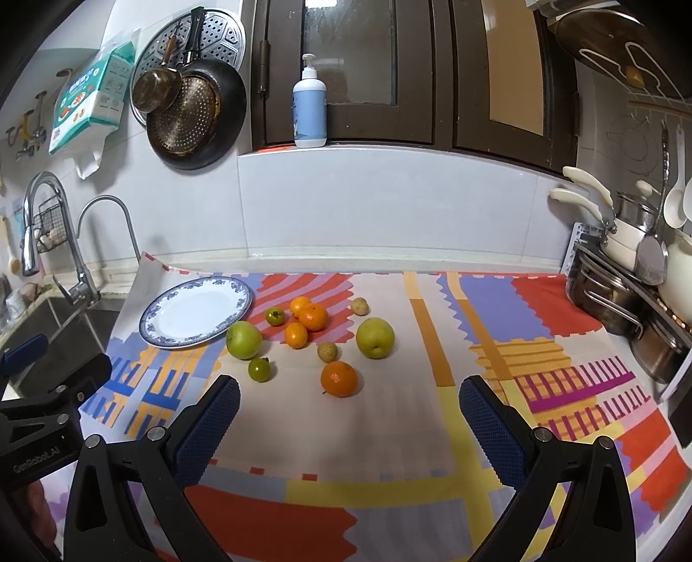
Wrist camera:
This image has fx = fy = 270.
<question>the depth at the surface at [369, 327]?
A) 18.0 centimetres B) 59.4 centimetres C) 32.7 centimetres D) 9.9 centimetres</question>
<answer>C) 32.7 centimetres</answer>
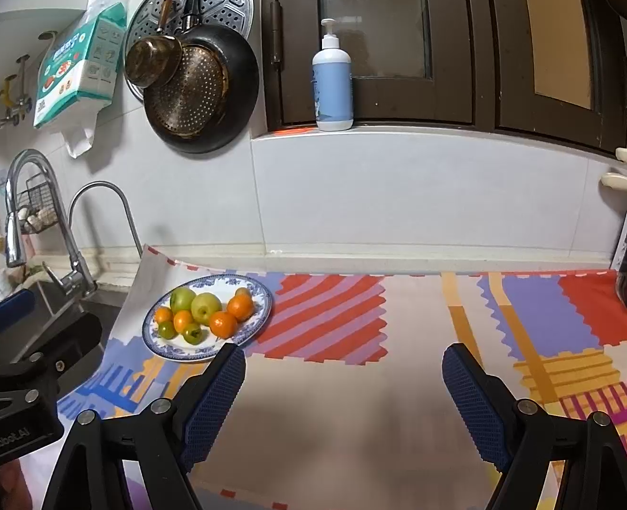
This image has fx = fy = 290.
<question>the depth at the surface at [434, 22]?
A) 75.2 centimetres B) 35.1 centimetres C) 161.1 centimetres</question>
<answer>B) 35.1 centimetres</answer>
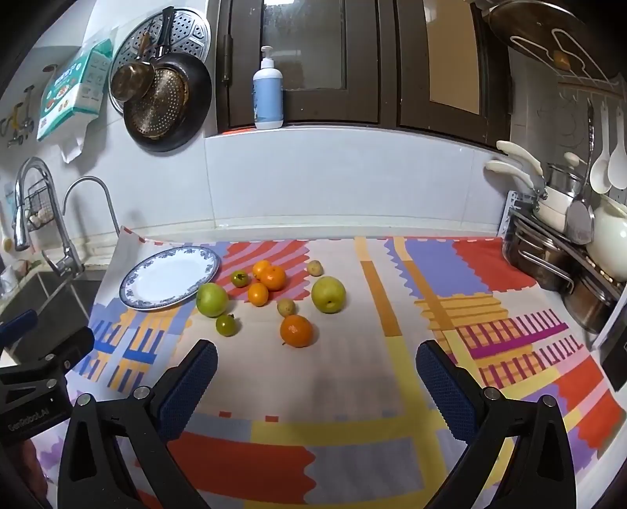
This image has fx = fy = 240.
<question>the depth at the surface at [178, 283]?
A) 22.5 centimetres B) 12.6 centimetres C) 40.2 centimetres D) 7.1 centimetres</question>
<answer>C) 40.2 centimetres</answer>
